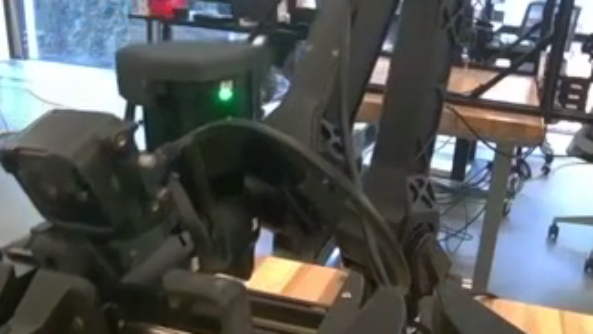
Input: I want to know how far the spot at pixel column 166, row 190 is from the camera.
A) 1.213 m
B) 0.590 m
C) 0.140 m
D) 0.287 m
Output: D
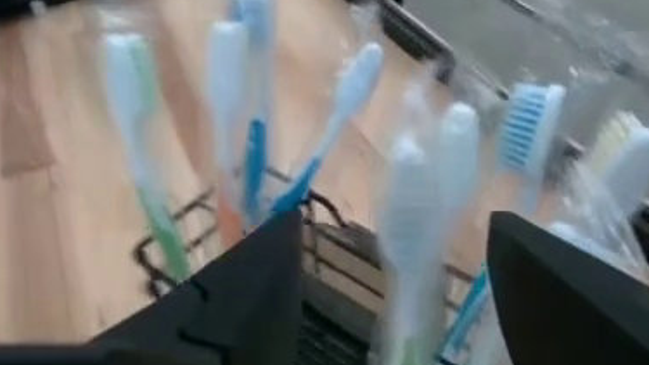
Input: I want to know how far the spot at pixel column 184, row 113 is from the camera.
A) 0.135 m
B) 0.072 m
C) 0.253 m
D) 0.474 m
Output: D
